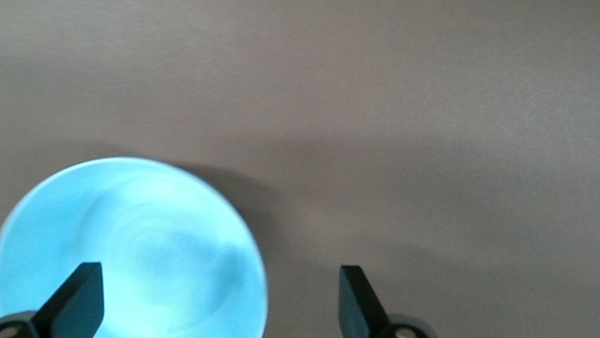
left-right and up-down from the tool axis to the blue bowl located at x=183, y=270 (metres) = left 0.025, down 0.023
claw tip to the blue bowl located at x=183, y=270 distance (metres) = 0.062
